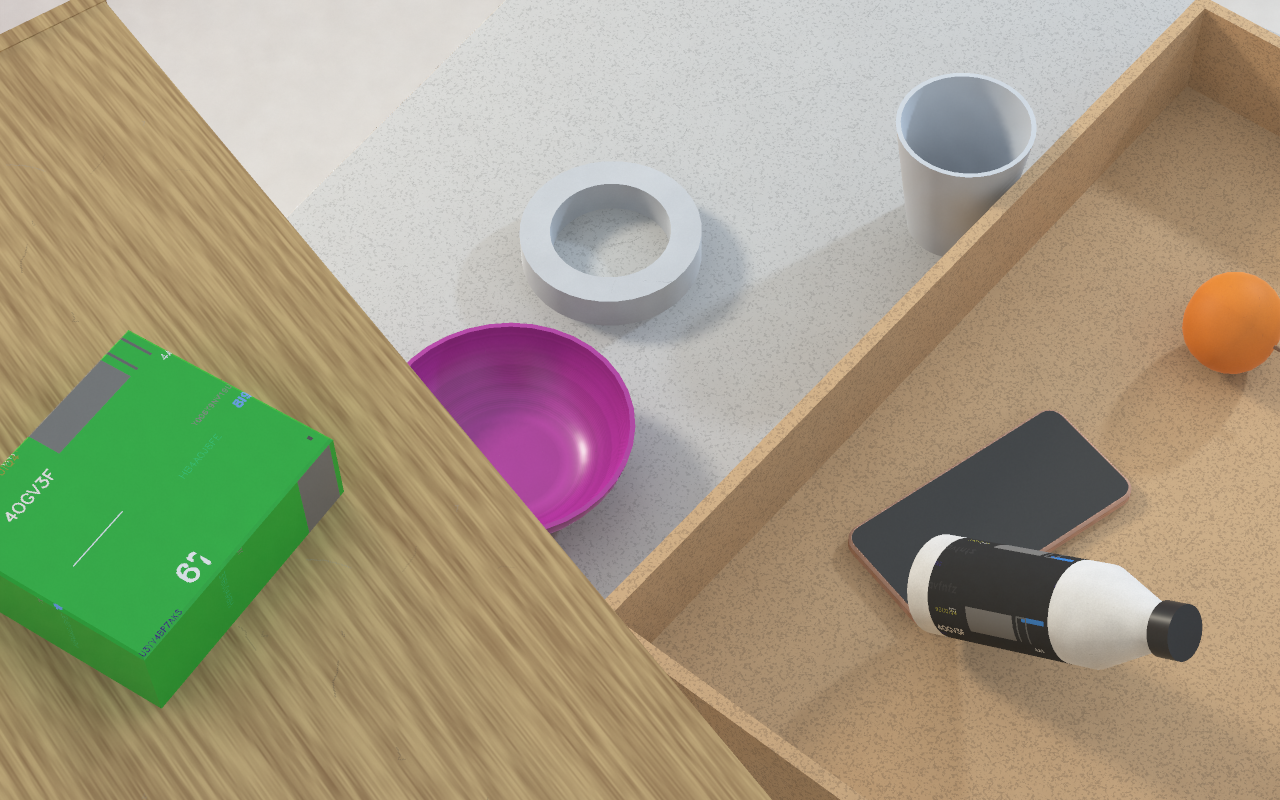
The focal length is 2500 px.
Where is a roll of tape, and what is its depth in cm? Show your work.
Pixel: (611, 292)
Endpoints: (520, 243), (700, 243)
Apparent size = 700 - 520 = 180 px
True size ≈ 11.2 cm
Depth = focal length · true size / apparent size = 2500 · 11.2 / 180 = 155.6 cm
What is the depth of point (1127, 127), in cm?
159.8
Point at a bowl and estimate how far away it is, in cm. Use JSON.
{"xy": [536, 412], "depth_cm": 150.5}
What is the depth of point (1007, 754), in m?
1.366
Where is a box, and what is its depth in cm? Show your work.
Pixel: (154, 514)
Endpoints: (40, 636), (244, 393)
Apparent size = √((244 - 40)² + (636 - 393)²) = 317 px
True size ≈ 8.6 cm
Depth = focal length · true size / apparent size = 2500 · 8.6 / 317 = 67.8 cm
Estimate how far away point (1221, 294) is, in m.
1.475
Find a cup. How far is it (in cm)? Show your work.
Pixel: (959, 142)
Endpoints: (904, 196), (1011, 87)
Apparent size = √((1011 - 904)² + (196 - 87)²) = 153 px
True size ≈ 9.4 cm
Depth = focal length · true size / apparent size = 2500 · 9.4 / 153 = 153.6 cm
